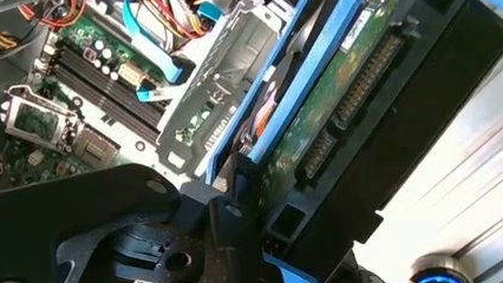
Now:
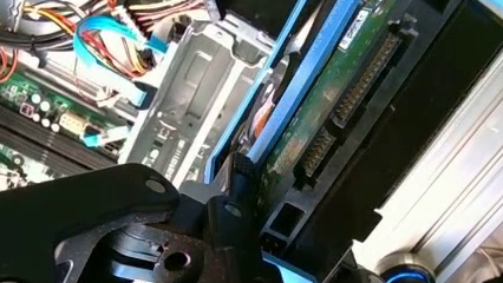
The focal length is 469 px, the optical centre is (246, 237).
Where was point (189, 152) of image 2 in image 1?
hidden
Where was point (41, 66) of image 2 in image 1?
[108, 12]
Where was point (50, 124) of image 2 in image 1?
[109, 72]
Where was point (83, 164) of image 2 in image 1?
[136, 115]
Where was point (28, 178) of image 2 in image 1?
[86, 120]
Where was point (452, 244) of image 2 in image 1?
out of view
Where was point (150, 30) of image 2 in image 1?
[198, 2]
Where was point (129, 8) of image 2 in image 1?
out of view
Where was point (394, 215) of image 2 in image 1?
[440, 216]
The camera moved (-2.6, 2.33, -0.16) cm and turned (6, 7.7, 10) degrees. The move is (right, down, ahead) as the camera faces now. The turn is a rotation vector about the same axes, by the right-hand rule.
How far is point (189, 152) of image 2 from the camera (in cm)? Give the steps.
Match in image 1: hidden, so can't triangulate
Depth ≈ 44.4 cm
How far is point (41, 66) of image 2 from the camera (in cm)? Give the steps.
Match in image 1: (108, 12)
Lens distortion: small
Corrected for the turn = (108, 12) rotated by (-6, -7.7, -10) degrees = (10, 92)
Disparity in x = 10 - 41 = -31 px
Pixels from centre = 10 - 246 = -236 px
Depth = (focal length × move right - pixels from centre × move ahead) / disparity = (469 × (-2.6) - (-236) × (-0.16)) / (-31) = (-1219.4 - 37.76) / (-31) = -1257.16 / (-31) = 40.6 cm
